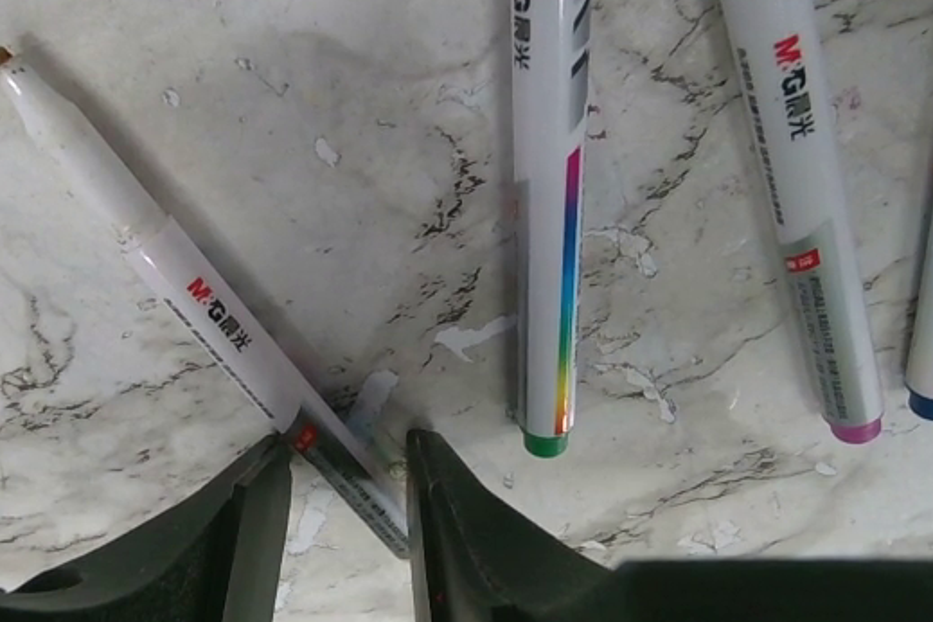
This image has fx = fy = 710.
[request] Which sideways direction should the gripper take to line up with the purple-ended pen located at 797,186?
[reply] right
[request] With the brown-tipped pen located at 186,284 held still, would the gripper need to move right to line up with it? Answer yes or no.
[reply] no
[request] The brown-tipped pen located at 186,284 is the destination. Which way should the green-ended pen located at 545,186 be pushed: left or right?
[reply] left
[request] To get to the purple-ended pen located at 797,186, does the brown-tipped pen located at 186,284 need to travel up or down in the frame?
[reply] up
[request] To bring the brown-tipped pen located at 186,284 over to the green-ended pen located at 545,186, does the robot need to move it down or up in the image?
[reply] up
